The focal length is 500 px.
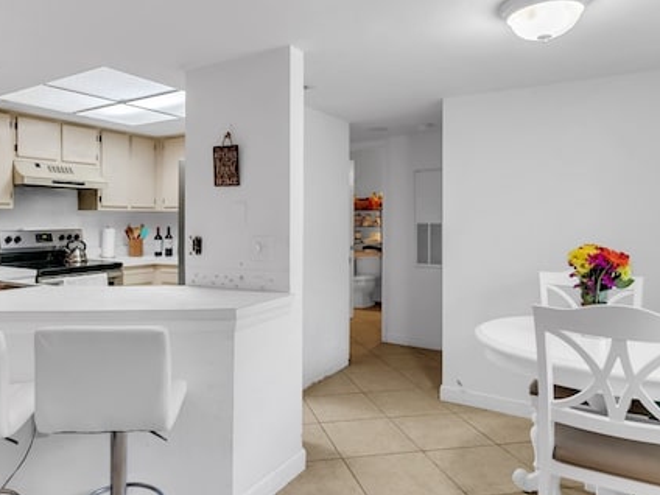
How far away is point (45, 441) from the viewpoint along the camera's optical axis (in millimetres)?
2022

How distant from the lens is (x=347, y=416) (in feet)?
11.4

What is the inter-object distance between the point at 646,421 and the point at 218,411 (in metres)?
1.72

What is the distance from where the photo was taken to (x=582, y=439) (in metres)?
1.96

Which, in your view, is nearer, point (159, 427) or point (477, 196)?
point (159, 427)

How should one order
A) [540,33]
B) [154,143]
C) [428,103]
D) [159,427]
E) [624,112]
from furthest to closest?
[154,143], [428,103], [624,112], [540,33], [159,427]

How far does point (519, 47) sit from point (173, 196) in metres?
3.54

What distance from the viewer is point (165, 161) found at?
5026 millimetres

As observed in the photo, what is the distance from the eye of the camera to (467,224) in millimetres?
3754

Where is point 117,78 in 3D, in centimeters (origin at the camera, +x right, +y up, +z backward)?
(-135, 107, -301)

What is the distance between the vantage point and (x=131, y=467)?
2106 mm

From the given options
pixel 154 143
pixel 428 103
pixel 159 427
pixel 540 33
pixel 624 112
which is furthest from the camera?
pixel 154 143

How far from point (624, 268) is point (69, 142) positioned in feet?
13.6

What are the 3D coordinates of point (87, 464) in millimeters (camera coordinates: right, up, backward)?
(-1031, -922, -2056)

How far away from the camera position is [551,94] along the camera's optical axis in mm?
3430

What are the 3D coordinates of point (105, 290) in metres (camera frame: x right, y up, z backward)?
(-1.24, -0.23, -2.63)

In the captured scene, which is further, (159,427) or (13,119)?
(13,119)

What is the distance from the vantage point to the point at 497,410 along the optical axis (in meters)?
3.66

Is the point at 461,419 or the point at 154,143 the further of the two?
the point at 154,143

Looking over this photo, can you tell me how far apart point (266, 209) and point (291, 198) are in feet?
0.50

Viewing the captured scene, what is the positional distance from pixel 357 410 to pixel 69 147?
10.7 ft

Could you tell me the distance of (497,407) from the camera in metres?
3.66

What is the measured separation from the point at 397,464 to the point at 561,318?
1429mm
